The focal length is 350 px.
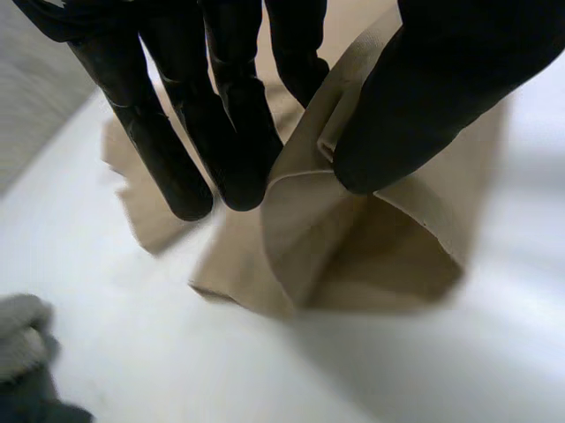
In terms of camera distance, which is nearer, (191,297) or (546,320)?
(546,320)

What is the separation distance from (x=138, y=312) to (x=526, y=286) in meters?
0.28

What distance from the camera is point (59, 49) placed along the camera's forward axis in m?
0.66

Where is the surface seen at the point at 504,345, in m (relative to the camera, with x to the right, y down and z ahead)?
(0.111, 0.066, 0.172)

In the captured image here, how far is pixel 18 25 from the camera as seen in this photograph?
608 millimetres

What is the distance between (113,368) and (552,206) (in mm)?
328

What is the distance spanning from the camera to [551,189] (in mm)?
198

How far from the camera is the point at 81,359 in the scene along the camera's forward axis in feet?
0.98

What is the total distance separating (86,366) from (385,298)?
257 mm

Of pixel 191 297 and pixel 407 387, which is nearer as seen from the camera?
pixel 407 387

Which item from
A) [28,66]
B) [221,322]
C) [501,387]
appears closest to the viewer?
[501,387]

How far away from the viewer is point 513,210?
20.1 cm

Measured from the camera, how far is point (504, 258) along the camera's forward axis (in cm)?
19.0

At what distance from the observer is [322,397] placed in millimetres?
194

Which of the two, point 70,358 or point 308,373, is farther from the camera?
point 70,358

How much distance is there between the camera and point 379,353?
0.19 meters

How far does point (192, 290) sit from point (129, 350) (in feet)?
0.23

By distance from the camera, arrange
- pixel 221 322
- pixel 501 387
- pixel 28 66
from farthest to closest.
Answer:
pixel 28 66
pixel 221 322
pixel 501 387

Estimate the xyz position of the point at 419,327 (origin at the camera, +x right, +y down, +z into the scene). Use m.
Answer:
(0.076, 0.063, 0.191)

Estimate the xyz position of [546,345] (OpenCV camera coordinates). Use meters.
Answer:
(0.127, 0.063, 0.166)

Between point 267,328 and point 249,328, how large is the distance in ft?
0.05

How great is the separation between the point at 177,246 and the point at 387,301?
197 mm

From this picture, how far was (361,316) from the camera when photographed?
20.7cm
